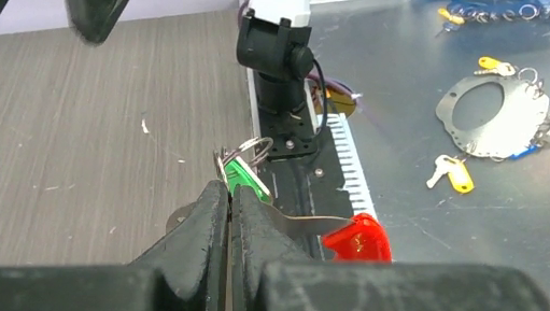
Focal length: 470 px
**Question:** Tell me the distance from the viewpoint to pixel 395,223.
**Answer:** 53.5 cm

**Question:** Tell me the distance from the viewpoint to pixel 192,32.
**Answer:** 79.8 cm

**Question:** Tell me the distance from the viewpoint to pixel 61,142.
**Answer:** 63.2 cm

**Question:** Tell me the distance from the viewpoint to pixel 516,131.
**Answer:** 61.5 cm

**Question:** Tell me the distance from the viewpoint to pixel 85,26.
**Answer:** 14.8 cm

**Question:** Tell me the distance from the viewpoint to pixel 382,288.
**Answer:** 3.5 cm

